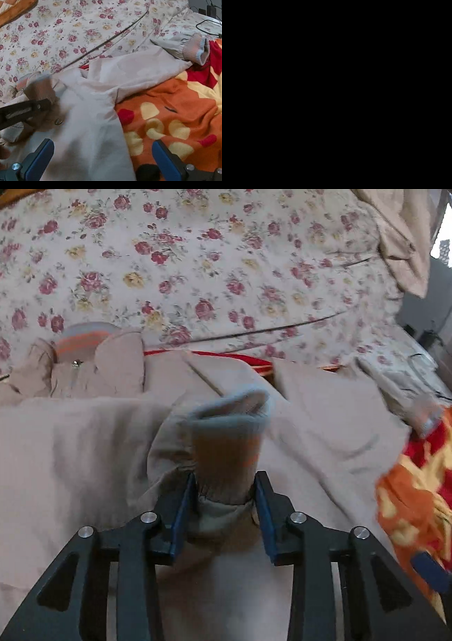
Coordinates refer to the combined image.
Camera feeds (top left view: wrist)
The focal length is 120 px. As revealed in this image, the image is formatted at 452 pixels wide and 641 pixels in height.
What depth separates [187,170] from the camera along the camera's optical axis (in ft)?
0.187

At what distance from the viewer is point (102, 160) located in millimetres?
116

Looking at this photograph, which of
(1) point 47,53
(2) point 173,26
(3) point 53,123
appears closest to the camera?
(3) point 53,123

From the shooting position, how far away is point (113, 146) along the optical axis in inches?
4.76

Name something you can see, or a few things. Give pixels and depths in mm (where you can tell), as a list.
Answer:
- snap button (59, 122): 188 mm
- cuff (41, 88)
- checkered orange mat (2, 7)
- big floral bedding roll (87, 18): 386 mm

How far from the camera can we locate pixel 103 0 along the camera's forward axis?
39.3 cm

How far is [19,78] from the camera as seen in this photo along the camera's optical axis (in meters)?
0.341

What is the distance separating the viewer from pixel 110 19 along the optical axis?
389mm

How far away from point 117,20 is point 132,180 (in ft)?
1.467

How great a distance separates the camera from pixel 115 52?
0.401 m

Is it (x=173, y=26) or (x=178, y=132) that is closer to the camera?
(x=178, y=132)

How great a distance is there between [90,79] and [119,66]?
0.071 m

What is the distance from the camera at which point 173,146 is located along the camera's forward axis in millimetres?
110

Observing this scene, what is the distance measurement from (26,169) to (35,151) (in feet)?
0.072

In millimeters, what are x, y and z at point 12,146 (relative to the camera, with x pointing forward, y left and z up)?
(148, 172, -93)

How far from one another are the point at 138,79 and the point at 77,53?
249 mm

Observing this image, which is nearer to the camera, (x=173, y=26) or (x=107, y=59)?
(x=107, y=59)

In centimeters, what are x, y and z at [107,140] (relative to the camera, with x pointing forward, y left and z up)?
(13.1, 0.4, -5.5)
